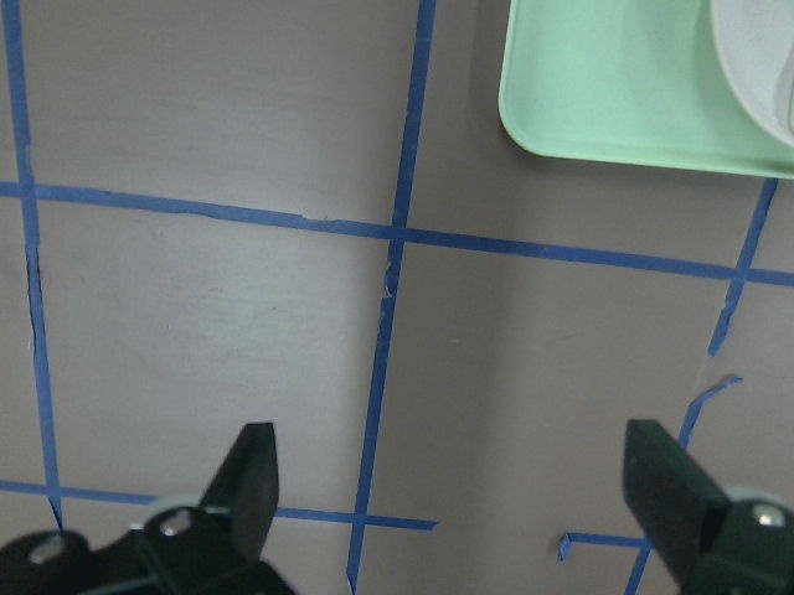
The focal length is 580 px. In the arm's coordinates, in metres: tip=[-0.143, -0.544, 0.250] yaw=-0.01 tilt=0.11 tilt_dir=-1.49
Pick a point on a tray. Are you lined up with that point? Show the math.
Tray: pixel (615, 81)
Spot straight below the gripper: (427, 239)
Offset right in the image ~ 0.117 m
Offset up in the image ~ 0.097 m
Image right, in the arm's axes = (cos(yaw), sin(yaw)) = (cos(-0.01), sin(-0.01)) = (1.000, -0.010)
Image up, in the arm's axes = (-sin(yaw), cos(yaw)) = (0.010, 1.000)
Move = offset right * image right + offset up * image up = 0.117 * (1.000, -0.010) + 0.097 * (0.010, 1.000) = (0.118, 0.096) m
Goal = tip + move = (-0.143, -0.544) + (0.118, 0.096) = (-0.025, -0.448) m
Length of the move = sqrt(0.118**2 + 0.096**2) = 0.152 m
Lined up (within 0.02 m)? 0.152 >= 0.02, so no
